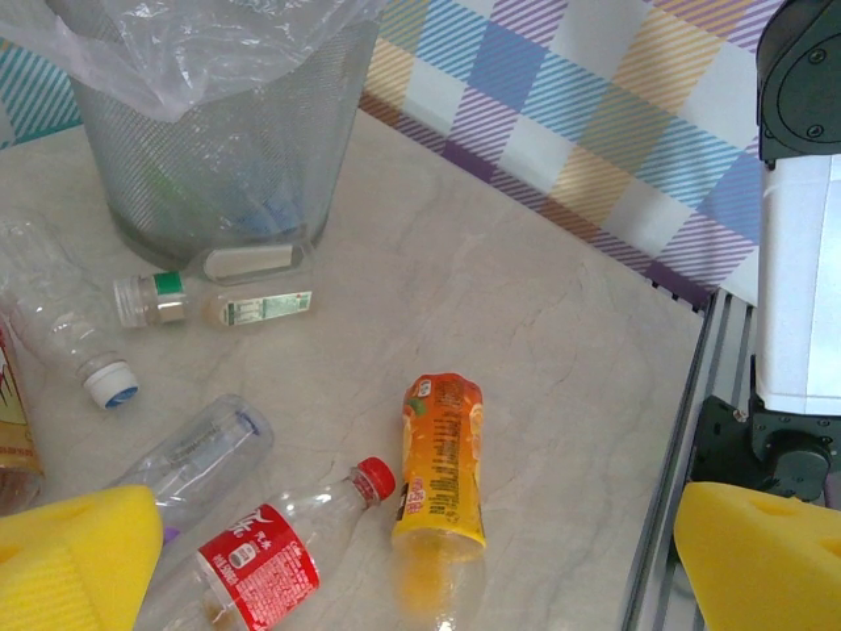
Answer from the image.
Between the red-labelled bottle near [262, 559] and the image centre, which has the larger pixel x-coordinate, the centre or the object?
the centre
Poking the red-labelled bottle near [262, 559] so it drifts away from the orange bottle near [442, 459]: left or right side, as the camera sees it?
right
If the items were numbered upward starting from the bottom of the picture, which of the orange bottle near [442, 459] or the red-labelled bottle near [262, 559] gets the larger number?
the orange bottle
